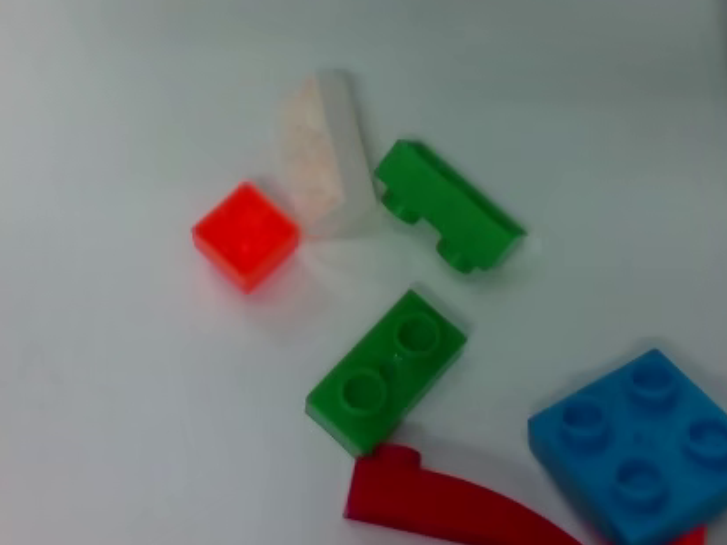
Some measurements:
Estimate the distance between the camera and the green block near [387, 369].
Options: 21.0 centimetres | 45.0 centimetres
21.0 centimetres

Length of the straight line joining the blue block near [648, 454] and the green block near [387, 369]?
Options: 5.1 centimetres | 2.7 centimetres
5.1 centimetres

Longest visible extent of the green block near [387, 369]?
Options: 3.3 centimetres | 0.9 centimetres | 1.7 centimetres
3.3 centimetres

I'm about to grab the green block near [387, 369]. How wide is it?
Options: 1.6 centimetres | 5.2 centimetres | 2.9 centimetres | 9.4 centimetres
1.6 centimetres

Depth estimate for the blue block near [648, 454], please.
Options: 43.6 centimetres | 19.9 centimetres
19.9 centimetres

